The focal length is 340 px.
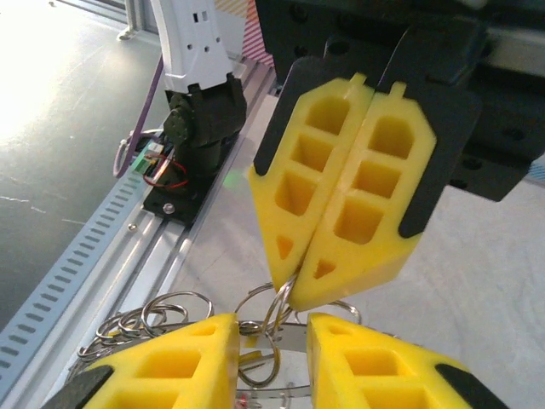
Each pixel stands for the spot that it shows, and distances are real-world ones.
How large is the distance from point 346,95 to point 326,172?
22 mm

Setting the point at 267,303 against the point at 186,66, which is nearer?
the point at 186,66

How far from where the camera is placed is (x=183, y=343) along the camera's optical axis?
0.239ft

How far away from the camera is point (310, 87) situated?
0.314 feet

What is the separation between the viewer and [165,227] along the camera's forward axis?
42.1 centimetres

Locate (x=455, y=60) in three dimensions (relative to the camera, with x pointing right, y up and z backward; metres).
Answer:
(0.048, 0.037, -0.085)

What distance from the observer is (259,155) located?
0.320 feet

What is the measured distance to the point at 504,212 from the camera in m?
0.559

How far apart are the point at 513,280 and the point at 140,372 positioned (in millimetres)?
566

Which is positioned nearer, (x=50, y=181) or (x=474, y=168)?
(x=474, y=168)

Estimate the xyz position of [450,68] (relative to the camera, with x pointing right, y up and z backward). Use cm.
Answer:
(4.6, 3.5, -8.5)

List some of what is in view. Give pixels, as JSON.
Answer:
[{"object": "keyring", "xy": [276, 361]}]

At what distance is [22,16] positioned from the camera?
0.619 metres

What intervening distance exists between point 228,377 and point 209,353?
0.010 m

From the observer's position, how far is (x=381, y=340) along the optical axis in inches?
2.85

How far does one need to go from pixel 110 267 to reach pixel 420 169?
37.4 centimetres

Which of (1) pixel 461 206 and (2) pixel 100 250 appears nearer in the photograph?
(2) pixel 100 250

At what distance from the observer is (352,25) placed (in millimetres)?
100
